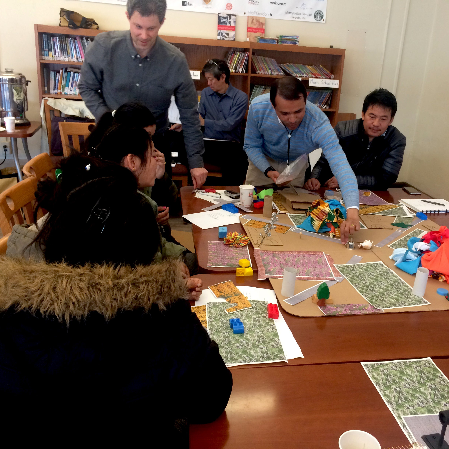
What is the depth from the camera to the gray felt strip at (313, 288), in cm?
144.2
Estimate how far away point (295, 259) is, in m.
1.646
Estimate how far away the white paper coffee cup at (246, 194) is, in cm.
223.0
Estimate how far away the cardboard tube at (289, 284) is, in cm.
142.3
